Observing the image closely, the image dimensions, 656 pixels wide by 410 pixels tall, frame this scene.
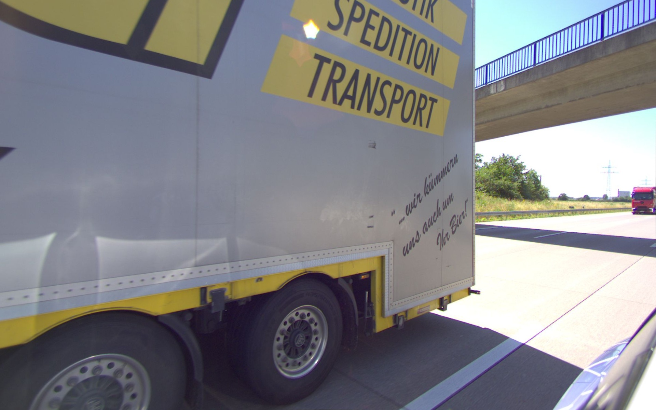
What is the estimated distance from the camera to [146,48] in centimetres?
172

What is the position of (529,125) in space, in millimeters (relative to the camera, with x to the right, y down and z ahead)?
(10739, -3817, 17723)

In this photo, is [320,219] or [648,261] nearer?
[320,219]

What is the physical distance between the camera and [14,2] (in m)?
1.40

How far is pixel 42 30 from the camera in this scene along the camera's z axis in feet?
4.85

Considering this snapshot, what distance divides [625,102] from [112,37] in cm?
1767

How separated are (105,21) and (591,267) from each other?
9586 mm

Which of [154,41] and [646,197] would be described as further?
[646,197]

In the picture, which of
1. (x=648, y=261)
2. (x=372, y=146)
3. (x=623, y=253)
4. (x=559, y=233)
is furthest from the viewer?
(x=559, y=233)

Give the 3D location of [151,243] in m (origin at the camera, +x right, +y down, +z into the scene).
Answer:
(-0.88, 0.21, 1.74)

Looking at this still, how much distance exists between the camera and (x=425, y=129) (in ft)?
11.3

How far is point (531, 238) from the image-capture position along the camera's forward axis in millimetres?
13677

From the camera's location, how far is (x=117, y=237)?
165cm

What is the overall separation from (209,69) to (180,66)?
19 cm

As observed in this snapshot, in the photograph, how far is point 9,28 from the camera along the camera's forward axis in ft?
4.55

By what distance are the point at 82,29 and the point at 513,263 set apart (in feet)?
29.1

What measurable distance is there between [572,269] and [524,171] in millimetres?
57757

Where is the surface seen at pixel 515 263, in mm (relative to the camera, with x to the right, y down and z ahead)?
(4569, 1436, 8090)

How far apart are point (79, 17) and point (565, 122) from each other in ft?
66.8

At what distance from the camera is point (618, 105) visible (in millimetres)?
13627

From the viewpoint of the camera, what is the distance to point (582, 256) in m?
9.27

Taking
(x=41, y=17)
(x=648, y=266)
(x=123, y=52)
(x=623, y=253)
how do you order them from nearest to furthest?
1. (x=41, y=17)
2. (x=123, y=52)
3. (x=648, y=266)
4. (x=623, y=253)

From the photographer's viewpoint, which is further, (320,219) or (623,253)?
(623,253)
